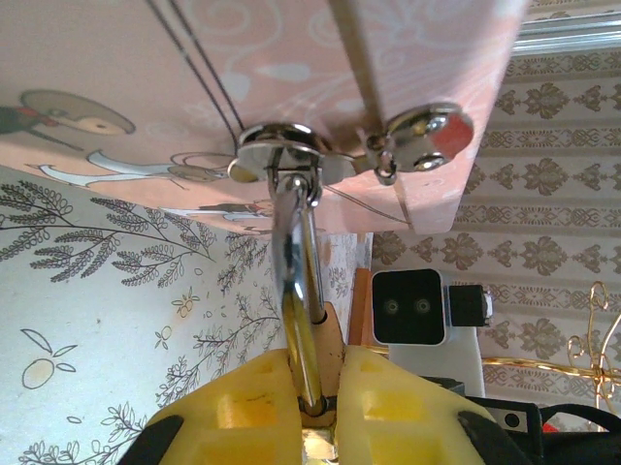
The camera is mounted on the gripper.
The scene depth at pixel (x=606, y=32) is 647 millimetres.
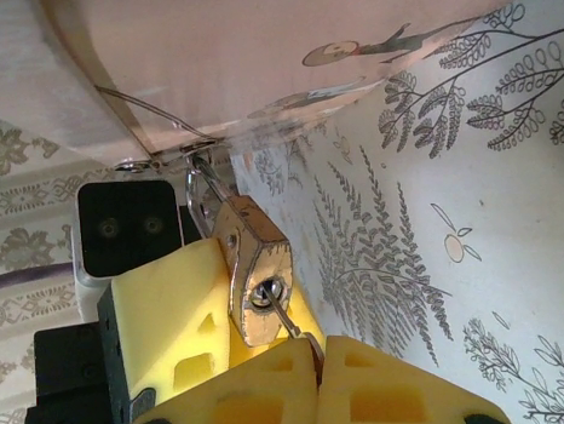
The scene depth at pixel (x=28, y=361) is 655 millimetres.
